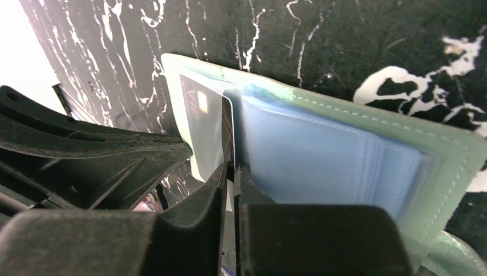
Measured left/right from the fingertips, the sage-green fold-over card holder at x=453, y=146 sits 6.6 centimetres to the right.
